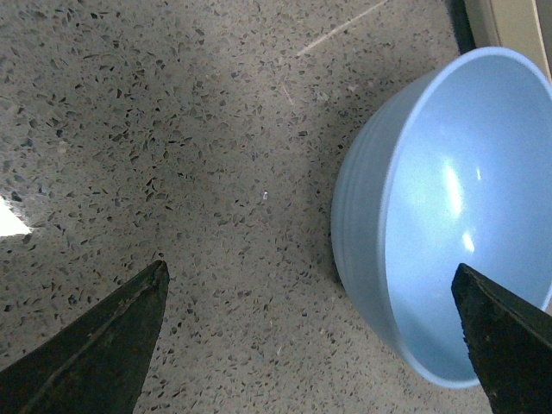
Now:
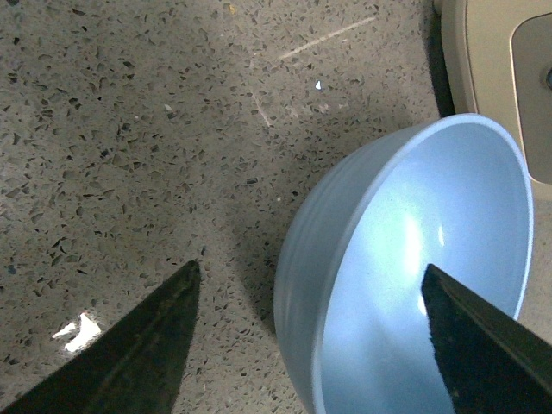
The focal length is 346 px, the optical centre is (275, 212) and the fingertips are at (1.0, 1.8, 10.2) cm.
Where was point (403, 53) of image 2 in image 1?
[428, 18]
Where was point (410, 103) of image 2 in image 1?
[438, 64]
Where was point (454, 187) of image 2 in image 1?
[484, 125]
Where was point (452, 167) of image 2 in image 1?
[479, 106]
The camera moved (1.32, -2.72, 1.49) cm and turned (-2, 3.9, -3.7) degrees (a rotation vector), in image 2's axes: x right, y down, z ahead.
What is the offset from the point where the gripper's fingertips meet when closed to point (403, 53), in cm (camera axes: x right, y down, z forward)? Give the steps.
Same point in image 1: (428, 18)
Lens distortion: small
With the camera's turn undone = (428, 18) rotated by (2, -3.9, 3.7) degrees = (416, 17)
Parallax in y = 17 - 53 = -36 px
Pixels from centre = 17 - 212 = -195 px
Depth = (focal length × move down - pixels from centre × move ahead) / parallax = (346 × (-2.72) - (-195) × 1.49) / (-36) = (-941.12 - (-290.55)) / (-36) = -650.57 / (-36) = 18.1 cm
Right of the camera = (x - centre x) × depth / focal length = (403 - 275) × 18.1 / 346 = 6.7 cm
Down from the camera = (y - centre y) × depth / focal length = (53 - 212) × 18.1 / 346 = -8.3 cm
Offset = (right, down, depth) - fingertips = (6.7, -8.3, 18.1) - (1.0, 1.8, 10.2) = (5.7, -10.1, 7.9) cm
Between the fingers? no
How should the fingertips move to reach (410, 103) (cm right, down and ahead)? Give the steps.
Same point in image 1: (438, 64)
Lens distortion: small
With the camera's turn undone = (438, 64) rotated by (2, -3.9, 3.7) degrees = (422, 64)
Parallax in y = 64 - 103 = -39 px
Pixels from centre = 64 - 212 = -148 px
Depth = (focal length × move down - pixels from centre × move ahead) / parallax = (346 × (-2.72) - (-148) × 1.49) / (-39) = (-941.12 - (-220.52)) / (-39) = -720.6 / (-39) = 18.5 cm
Right of the camera = (x - centre x) × depth / focal length = (410 - 275) × 18.5 / 346 = 7.2 cm
Down from the camera = (y - centre y) × depth / focal length = (103 - 212) × 18.5 / 346 = -5.8 cm
Offset = (right, down, depth) - fingertips = (7.2, -5.8, 18.5) - (1.0, 1.8, 10.2) = (6.2, -7.6, 8.3) cm
Between the fingers? no
